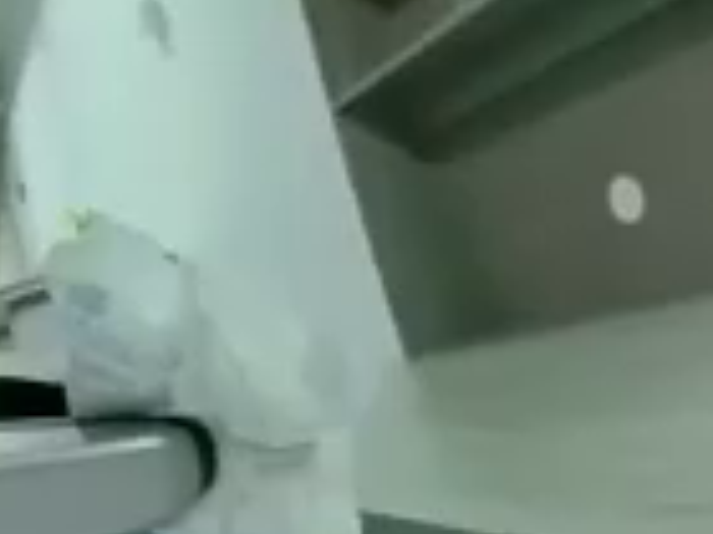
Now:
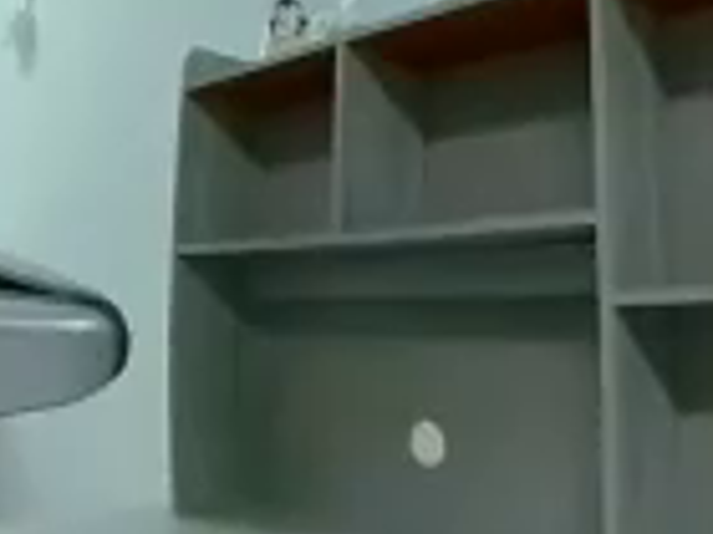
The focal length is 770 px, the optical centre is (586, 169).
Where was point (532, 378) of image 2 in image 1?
[711, 83]
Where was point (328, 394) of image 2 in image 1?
[519, 192]
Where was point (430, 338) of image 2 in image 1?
[599, 90]
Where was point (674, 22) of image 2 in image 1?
out of view
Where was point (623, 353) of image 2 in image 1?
out of view
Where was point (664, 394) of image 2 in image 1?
out of view
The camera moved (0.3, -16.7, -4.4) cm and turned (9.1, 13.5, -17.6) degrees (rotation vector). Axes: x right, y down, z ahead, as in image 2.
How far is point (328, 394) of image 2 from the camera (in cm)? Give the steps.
Match in image 1: (519, 192)
Lens distortion: too large to triangulate
Depth by eye ≈ 89.8 cm
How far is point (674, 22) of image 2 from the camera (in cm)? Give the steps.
Match in image 1: out of view, so can't triangulate
Depth by eye ≈ 73.2 cm
